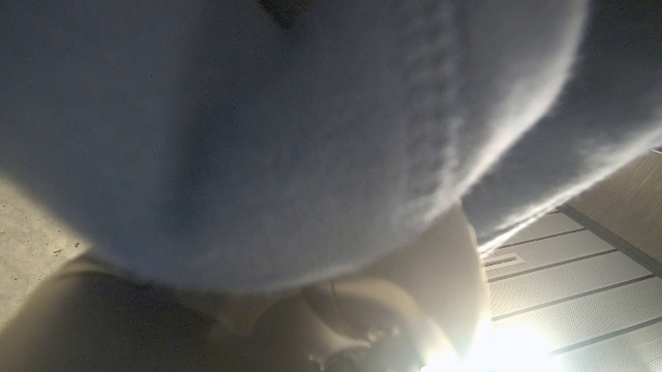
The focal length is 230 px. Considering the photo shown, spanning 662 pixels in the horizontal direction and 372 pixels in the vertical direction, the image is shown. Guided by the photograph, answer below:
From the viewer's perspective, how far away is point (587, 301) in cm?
140.2

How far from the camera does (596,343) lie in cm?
124.8

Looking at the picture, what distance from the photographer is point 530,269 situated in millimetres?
1539

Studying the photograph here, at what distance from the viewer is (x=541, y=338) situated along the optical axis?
4.140 feet

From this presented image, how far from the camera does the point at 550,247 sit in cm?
165.4

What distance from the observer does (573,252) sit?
5.349 feet

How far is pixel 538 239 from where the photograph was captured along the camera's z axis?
170.0 cm
